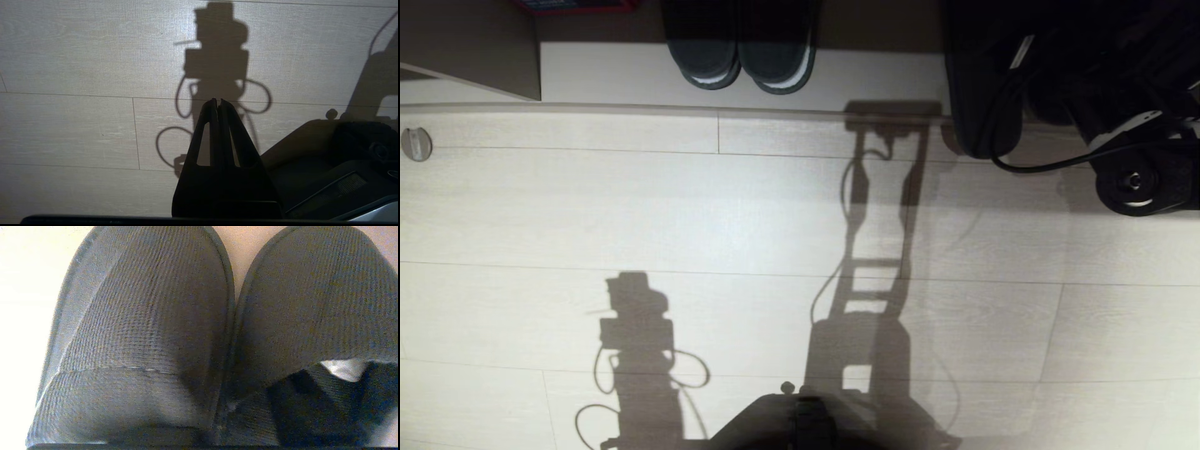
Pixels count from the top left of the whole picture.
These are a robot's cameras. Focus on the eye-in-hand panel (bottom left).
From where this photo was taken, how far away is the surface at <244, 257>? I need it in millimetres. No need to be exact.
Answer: 141 mm
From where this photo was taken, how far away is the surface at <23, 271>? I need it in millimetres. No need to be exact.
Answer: 127 mm
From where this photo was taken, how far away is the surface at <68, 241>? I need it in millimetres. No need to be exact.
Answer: 132 mm
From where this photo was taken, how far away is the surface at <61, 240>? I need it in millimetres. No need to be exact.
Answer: 132 mm
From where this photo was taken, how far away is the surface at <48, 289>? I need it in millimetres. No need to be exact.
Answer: 126 mm
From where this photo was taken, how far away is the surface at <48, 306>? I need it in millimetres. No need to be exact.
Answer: 124 mm
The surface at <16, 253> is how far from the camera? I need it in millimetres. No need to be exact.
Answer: 128 mm
